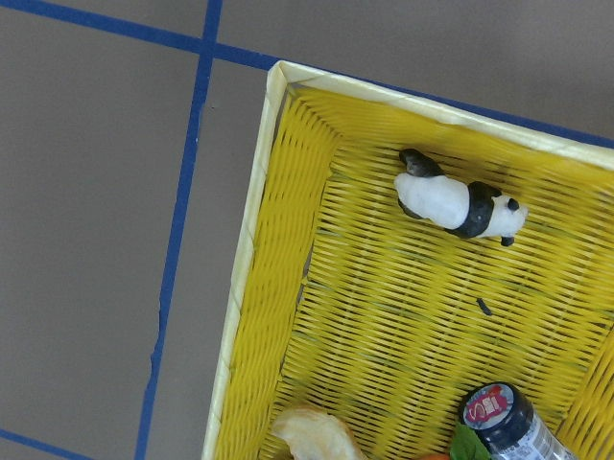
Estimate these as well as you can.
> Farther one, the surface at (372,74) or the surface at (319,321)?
The surface at (319,321).
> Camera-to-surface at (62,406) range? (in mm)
405 millimeters.
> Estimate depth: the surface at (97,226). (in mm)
351 millimeters.
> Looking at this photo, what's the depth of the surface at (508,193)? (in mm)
295 millimeters.
